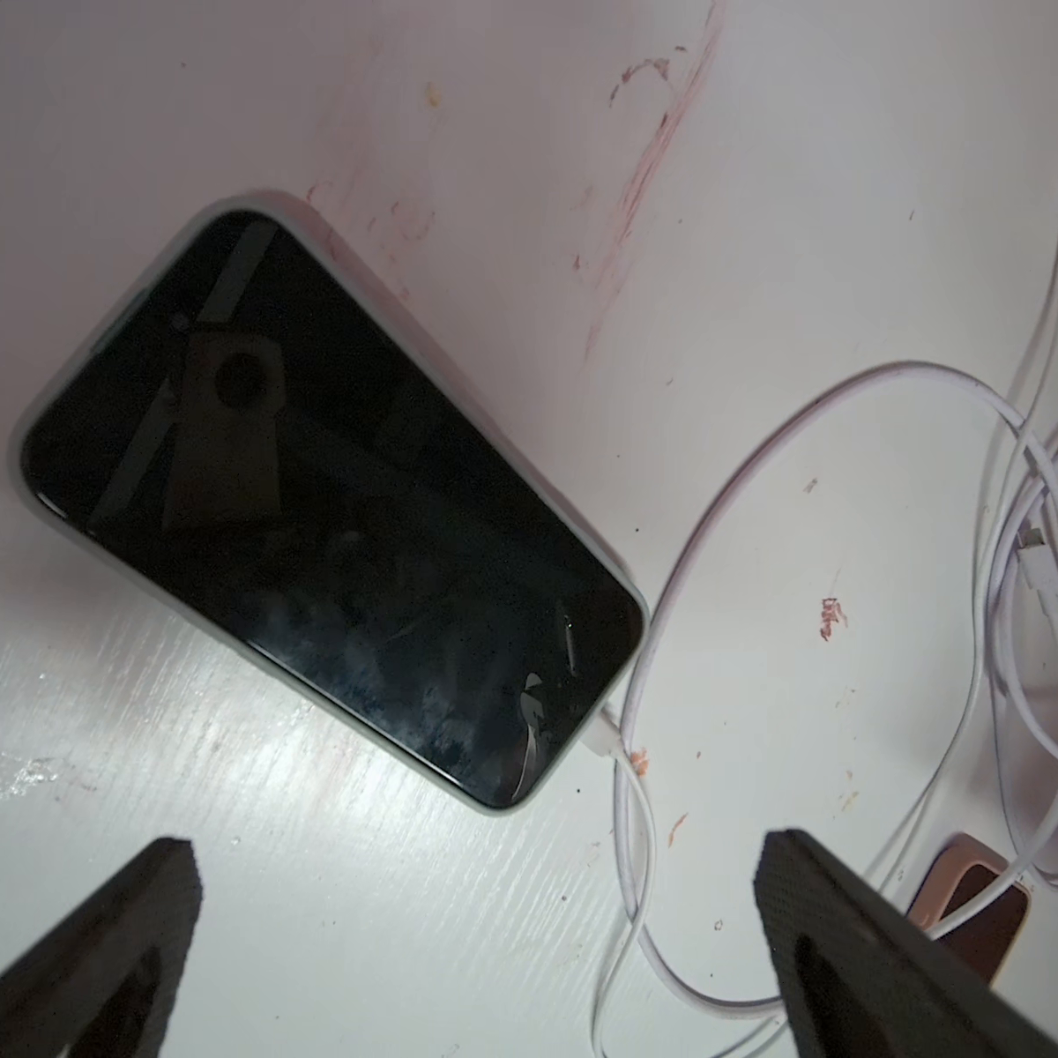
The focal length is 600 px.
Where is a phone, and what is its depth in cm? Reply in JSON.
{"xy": [252, 446], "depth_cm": 12.6}
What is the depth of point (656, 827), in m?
0.20
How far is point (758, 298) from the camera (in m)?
0.18
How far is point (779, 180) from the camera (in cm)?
17.5
